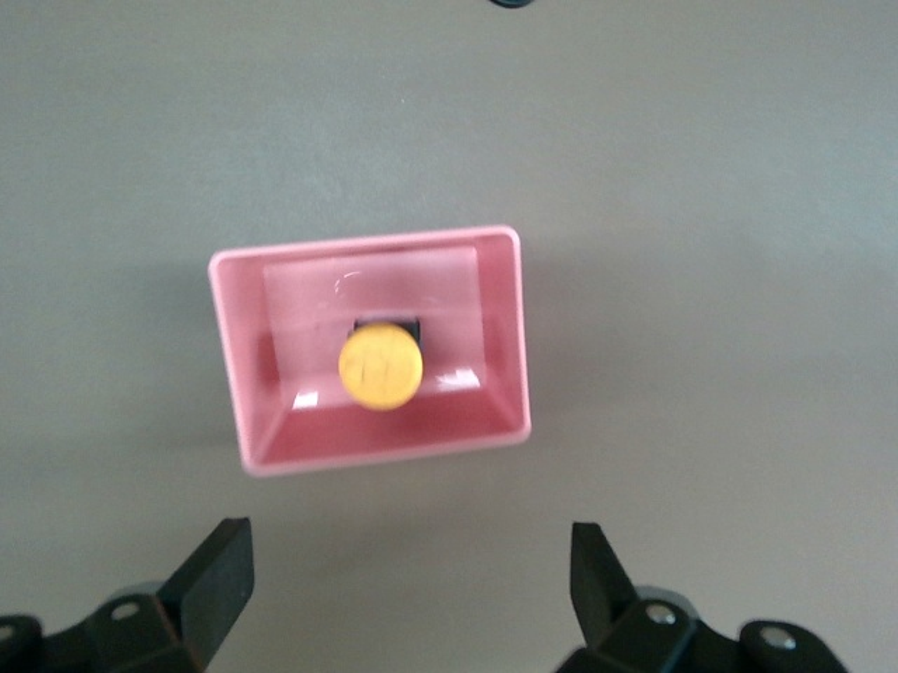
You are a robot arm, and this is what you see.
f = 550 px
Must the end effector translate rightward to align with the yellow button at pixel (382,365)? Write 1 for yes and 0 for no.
0
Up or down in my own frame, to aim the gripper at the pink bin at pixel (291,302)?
up
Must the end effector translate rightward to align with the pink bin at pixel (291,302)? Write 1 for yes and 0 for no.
0
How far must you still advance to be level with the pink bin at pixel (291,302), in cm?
about 16.1 centimetres
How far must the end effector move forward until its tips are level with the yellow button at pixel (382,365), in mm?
about 90 millimetres
